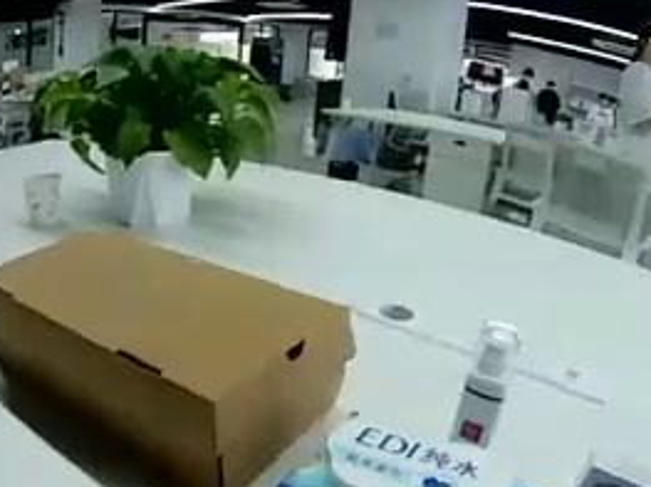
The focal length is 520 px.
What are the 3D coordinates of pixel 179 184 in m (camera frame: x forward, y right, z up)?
(0.831, -0.235, 0.102)

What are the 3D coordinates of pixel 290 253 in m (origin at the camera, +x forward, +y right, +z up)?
(0.756, -0.050, -0.014)

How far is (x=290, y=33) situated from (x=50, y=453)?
623.4 cm

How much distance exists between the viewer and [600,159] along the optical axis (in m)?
1.980

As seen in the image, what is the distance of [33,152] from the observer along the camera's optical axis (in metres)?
1.563

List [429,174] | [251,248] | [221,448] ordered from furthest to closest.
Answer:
[429,174] > [251,248] > [221,448]

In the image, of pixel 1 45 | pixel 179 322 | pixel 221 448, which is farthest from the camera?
pixel 1 45

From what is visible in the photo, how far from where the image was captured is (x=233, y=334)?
333mm

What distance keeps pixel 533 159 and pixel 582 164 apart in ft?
3.630

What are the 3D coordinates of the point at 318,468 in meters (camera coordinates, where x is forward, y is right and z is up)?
(0.270, -0.004, -0.124)

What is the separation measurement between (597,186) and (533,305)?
5.344ft

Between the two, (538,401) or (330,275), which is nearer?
(538,401)

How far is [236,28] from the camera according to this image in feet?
19.595

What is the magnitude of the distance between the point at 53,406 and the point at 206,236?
454 millimetres

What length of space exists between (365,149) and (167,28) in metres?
3.331

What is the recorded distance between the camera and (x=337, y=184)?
1.232 m

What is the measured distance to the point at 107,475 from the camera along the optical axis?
0.311 meters

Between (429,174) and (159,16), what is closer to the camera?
(429,174)

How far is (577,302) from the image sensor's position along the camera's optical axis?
2.296 feet

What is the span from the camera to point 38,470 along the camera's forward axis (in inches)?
11.88

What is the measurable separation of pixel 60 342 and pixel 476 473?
285mm

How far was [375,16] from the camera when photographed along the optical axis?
17.662 feet

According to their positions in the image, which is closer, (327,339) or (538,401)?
(327,339)
